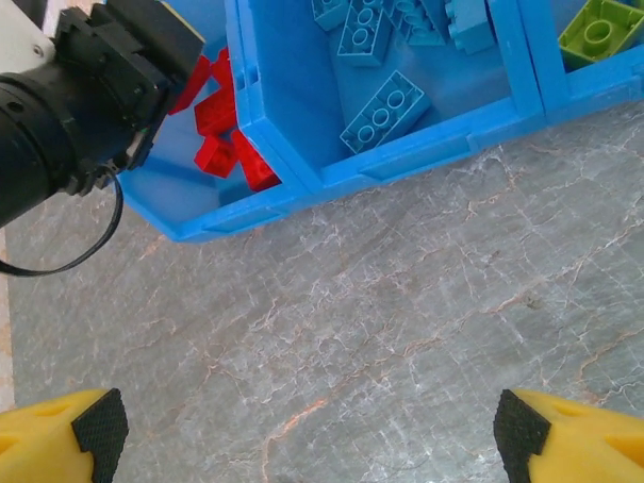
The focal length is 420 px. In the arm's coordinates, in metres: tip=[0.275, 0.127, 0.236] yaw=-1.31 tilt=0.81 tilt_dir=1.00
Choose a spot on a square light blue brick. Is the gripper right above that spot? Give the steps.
Square light blue brick: at (365, 36)
Where the gripper would land: (502, 335)
Error right in the picture ≈ -0.085 m
Error up in the picture ≈ 0.231 m
Picture right, in the arm's axes = (cos(yaw), sin(yaw)) = (cos(-1.31), sin(-1.31)) = (0.258, -0.966)
Picture up, in the arm's axes = (-sin(yaw), cos(yaw)) = (0.966, 0.258)
Move = error right · picture right + error up · picture up = -0.085 · (0.258, -0.966) + 0.231 · (0.966, 0.258) = (0.201, 0.142) m
New position = tip + move = (0.275, 0.127) + (0.201, 0.142) = (0.476, 0.269) m
Length of the move = √(0.201² + 0.142²) = 0.246 m
Lined up (within 0.02 m)? 0.246 ≥ 0.02, so no
